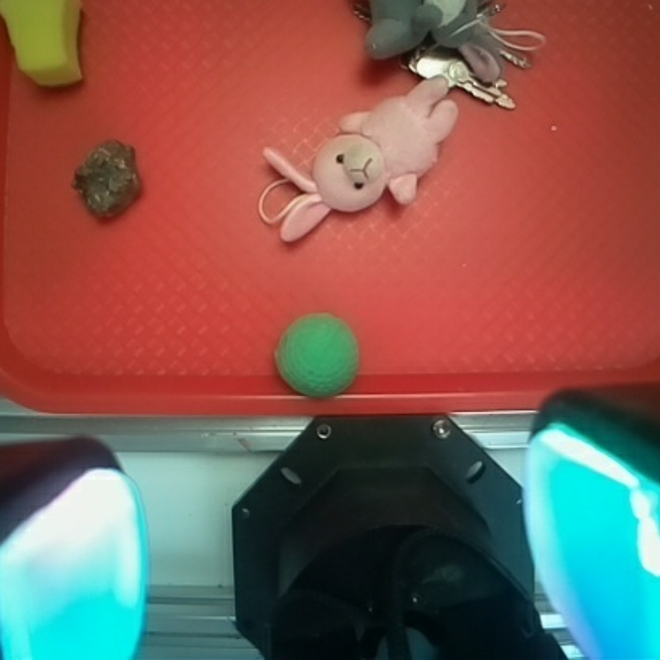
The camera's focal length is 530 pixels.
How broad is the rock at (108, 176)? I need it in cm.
3.8 cm

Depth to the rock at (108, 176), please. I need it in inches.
11.0 in

